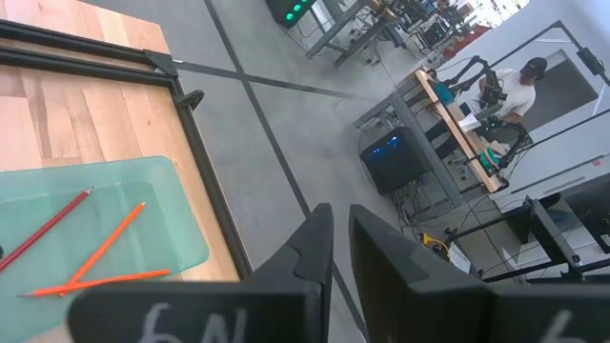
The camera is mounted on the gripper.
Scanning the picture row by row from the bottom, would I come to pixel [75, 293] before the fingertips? Yes.
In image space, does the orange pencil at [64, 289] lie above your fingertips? No.
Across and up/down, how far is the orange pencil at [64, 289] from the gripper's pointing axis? It's 31.5 cm to the left and 22.1 cm down.
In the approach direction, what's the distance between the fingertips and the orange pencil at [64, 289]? Approximately 21.1 cm.
